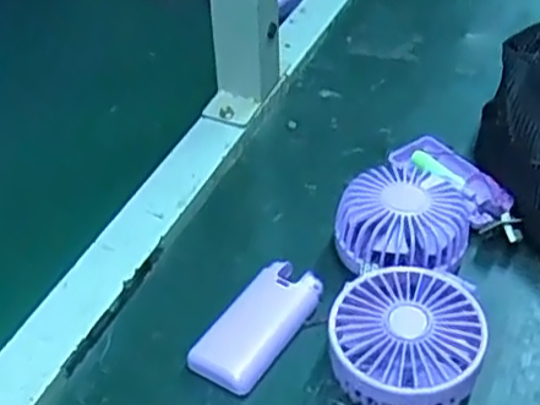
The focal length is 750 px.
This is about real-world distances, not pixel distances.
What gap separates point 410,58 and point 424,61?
0.042ft

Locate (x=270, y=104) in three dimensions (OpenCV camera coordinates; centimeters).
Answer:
(0.0, -8.3, 63.7)

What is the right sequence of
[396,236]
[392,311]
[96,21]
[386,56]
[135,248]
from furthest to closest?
[96,21] → [386,56] → [135,248] → [396,236] → [392,311]

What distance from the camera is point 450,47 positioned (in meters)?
0.697

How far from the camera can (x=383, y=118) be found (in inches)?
25.07

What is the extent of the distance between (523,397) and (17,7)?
1.002 metres

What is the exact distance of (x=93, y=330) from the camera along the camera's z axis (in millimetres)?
470

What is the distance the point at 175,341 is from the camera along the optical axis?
0.471 m

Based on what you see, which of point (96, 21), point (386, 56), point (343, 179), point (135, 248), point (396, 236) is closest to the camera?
point (396, 236)

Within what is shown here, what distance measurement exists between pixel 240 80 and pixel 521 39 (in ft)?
0.754

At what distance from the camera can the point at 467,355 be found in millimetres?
401

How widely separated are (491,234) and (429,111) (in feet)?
0.524

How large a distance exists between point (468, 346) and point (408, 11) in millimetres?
424

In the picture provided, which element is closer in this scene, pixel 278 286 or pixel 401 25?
pixel 278 286

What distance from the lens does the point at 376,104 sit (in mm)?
658

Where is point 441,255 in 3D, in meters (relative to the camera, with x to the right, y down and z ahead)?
(0.110, 0.034, 0.475)

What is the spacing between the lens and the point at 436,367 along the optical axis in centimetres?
40.0

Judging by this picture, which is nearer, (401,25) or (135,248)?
(135,248)

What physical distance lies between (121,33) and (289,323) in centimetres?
78.5

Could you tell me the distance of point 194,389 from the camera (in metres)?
0.444

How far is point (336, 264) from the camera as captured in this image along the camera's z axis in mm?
529

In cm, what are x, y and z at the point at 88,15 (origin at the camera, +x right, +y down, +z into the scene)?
(-26.9, -27.9, 114.5)

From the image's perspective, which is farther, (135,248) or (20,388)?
(135,248)
